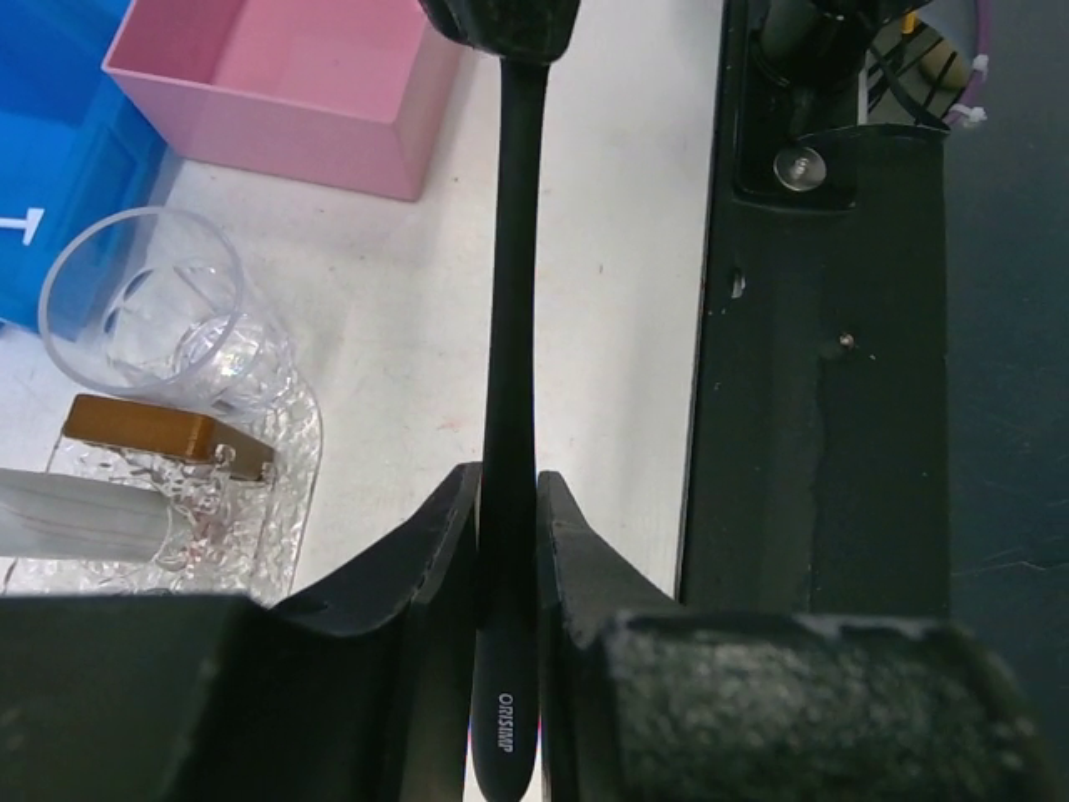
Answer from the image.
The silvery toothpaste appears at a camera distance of 8 inches.
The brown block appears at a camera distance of 10 inches.
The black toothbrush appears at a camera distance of 4 inches.
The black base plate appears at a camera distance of 14 inches.
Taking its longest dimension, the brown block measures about 4 inches.
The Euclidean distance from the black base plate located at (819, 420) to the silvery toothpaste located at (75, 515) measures 13 inches.
